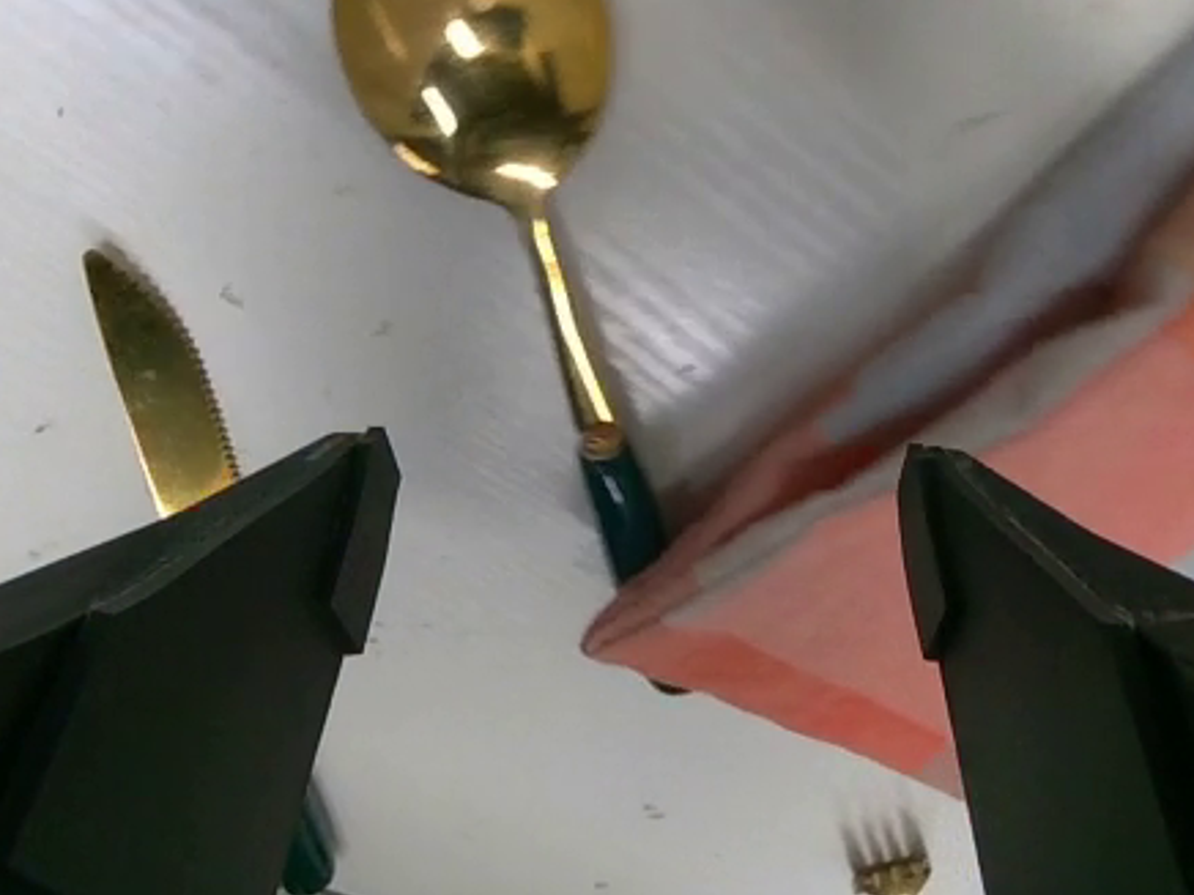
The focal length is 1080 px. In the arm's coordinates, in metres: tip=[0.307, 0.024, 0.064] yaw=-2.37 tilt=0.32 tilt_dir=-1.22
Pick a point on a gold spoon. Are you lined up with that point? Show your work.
Gold spoon: pixel (472, 20)
Where the gripper would land: (610, 279)
Gap right in the picture ≈ -0.019 m
Gap up in the picture ≈ 0.049 m
Picture right, in the arm's axes = (cos(yaw), sin(yaw)) = (cos(-2.37), sin(-2.37)) = (-0.717, -0.697)
Picture up, in the arm's axes = (-sin(yaw), cos(yaw)) = (0.697, -0.717)
Move = gap right · picture right + gap up · picture up = -0.019 · (-0.717, -0.697) + 0.049 · (0.697, -0.717) = (0.048, -0.022) m
New position = tip + move = (0.307, 0.024) + (0.048, -0.022) = (0.355, 0.002) m
Length of the move = √(0.048² + (-0.022)²) = 0.053 m
Lined up (within 0.02 m)? 0.053 ≥ 0.02, so no
